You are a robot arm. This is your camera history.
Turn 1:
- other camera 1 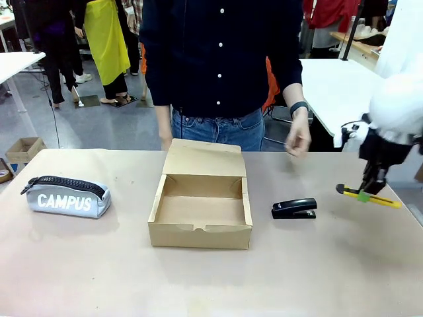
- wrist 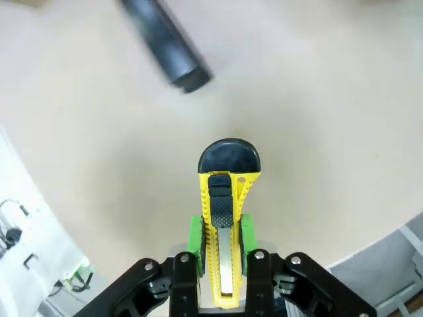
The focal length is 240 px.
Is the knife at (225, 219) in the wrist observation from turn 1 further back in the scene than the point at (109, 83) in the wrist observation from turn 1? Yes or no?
no
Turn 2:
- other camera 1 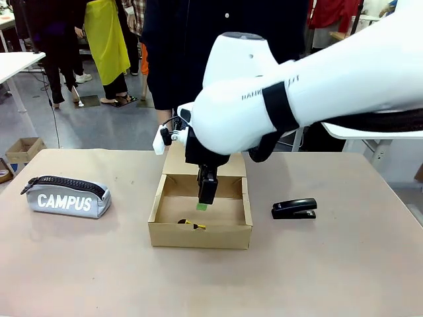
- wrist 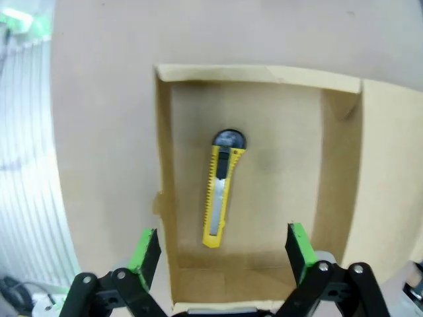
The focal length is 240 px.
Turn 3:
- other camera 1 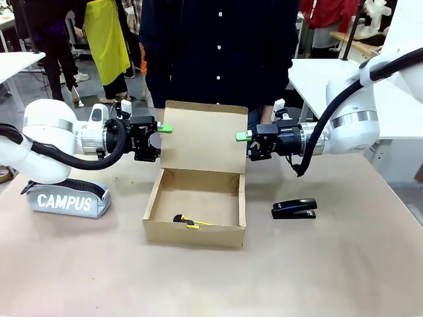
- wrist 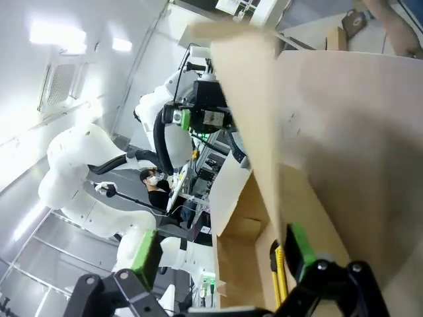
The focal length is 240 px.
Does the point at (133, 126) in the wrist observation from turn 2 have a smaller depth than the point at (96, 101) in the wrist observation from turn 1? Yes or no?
no
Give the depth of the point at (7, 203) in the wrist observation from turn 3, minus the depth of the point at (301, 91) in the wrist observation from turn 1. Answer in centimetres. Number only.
176.5
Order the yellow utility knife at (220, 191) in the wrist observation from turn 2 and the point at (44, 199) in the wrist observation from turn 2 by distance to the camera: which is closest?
yellow utility knife at (220, 191) in the wrist observation from turn 2
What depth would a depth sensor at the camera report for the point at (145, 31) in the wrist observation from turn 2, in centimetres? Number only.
24.6
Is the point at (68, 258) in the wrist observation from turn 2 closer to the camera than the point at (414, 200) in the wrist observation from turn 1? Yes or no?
no
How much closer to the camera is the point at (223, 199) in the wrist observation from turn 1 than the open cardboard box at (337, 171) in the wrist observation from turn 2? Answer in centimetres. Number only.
10.9
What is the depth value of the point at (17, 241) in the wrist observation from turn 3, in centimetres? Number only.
224.7
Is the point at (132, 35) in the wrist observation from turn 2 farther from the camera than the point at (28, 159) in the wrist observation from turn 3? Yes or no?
no
